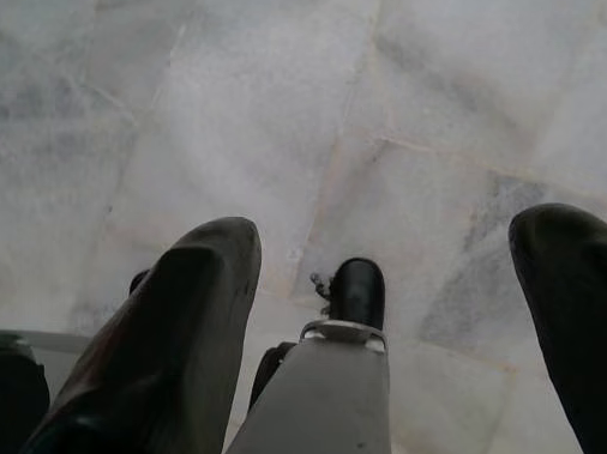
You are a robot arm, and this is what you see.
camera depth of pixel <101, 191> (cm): 67.4
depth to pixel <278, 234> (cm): 65.2
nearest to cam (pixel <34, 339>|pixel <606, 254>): pixel <606, 254>
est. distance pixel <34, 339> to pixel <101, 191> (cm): 33.3
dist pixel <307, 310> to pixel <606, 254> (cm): 59.4
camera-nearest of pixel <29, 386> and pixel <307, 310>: pixel <29, 386>
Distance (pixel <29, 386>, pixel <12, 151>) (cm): 45.6
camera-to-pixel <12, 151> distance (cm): 68.2
